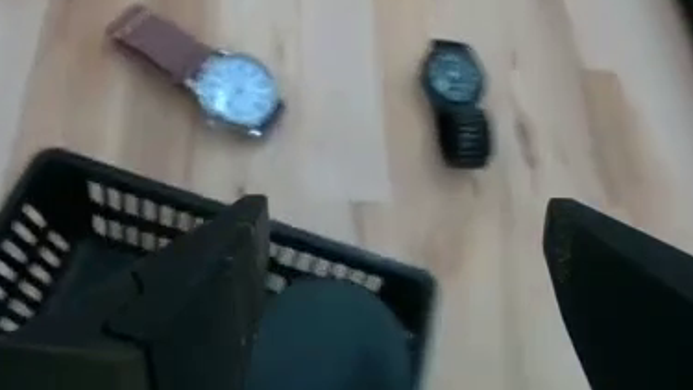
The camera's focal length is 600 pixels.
Query: is the black basket at (x=89, y=217) left or right of the black watch in this picture?
Result: left
Query: In this photo, which way must the black watch travel vertically to reach the black basket at (x=89, y=217): up or down?
Result: down
Query: Would the fingertips undershoot the level of the black basket at (x=89, y=217) were the gripper moved 8 cm forward along its axis?
Result: Yep
